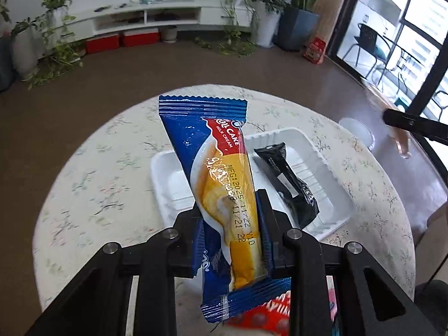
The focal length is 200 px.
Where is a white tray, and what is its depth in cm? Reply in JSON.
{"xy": [173, 195], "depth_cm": 29.4}
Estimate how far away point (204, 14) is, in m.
1.704
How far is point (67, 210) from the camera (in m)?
0.226
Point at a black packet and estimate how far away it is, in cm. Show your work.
Location: (293, 190)
Endpoints: (276, 190), (298, 178)
Apparent span = √((298 − 276)² + (190 − 178)²) = 25 px
Physical span ≈ 4.2 cm
Depth = focal length × physical span / apparent span = 200 × 4.2 / 25 = 33.6 cm
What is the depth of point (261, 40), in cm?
202.9
